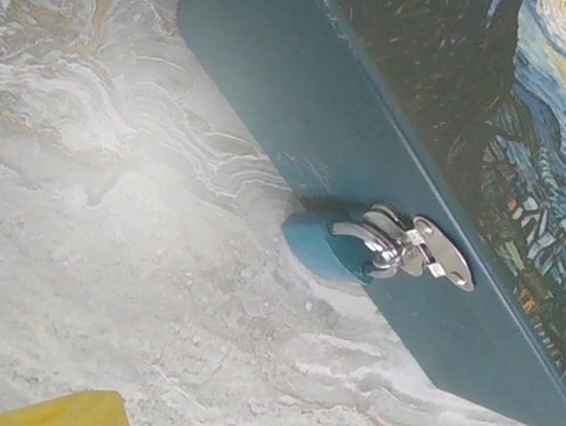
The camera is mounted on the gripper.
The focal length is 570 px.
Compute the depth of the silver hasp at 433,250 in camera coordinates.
Depth: 5.1 inches.

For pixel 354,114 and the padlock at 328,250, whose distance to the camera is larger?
It's the padlock at 328,250.

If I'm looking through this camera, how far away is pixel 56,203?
Roughly 6.1 inches from the viewpoint.

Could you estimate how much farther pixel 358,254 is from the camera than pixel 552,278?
Roughly 1.4 inches farther from the camera.

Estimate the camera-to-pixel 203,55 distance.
Approximately 6.4 inches.

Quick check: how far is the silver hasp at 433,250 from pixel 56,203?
~3.9 inches

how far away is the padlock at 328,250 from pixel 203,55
Just about 2.6 inches.

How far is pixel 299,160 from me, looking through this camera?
About 6.3 inches from the camera.

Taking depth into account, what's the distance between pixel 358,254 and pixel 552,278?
It comes to 2.1 inches.

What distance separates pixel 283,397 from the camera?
Roughly 7.1 inches from the viewpoint.

